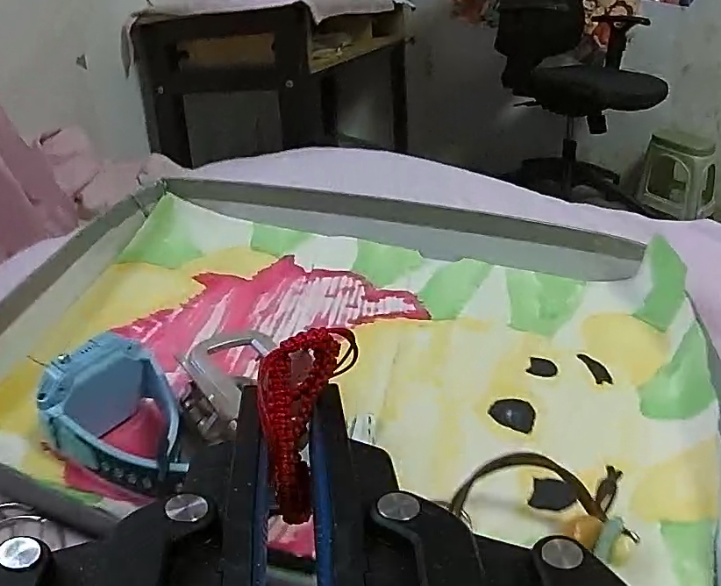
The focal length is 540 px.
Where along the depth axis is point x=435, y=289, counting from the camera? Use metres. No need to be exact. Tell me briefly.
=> It's about 0.32m away.
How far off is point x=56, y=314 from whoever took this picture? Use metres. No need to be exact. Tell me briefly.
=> About 0.27m from the camera.
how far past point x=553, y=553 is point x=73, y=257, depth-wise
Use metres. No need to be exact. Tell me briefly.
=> The gap is 0.21m.
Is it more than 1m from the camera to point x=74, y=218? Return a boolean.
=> false
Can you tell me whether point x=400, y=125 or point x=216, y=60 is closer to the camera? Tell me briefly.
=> Point x=216, y=60 is nearer.
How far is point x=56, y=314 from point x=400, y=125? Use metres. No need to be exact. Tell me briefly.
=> Close to 1.94m.
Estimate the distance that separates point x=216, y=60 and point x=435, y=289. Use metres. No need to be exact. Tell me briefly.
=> Close to 0.88m.
